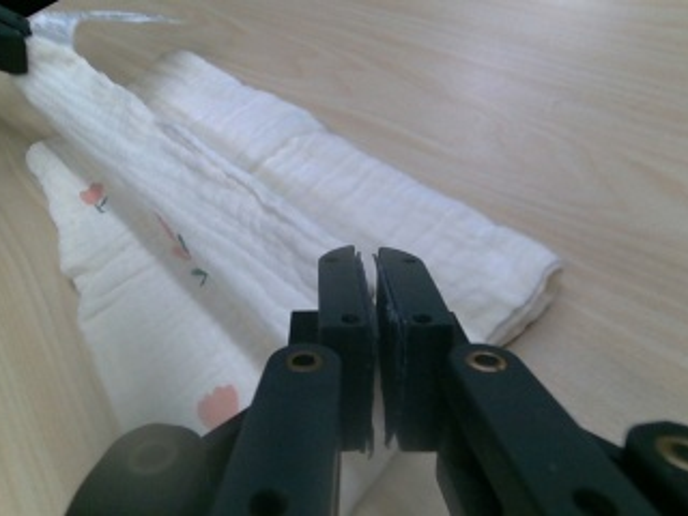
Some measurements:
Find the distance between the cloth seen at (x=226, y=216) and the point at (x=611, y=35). I'd say 0.208 m.
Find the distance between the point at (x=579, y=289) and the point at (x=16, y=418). I'd say 0.205 m.
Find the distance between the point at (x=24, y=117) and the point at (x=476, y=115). I'd say 0.309 m.
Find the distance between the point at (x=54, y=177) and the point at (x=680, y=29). I'd say 0.332 m.
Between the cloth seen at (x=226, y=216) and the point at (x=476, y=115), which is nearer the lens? Going with the cloth seen at (x=226, y=216).
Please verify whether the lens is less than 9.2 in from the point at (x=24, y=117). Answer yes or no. no
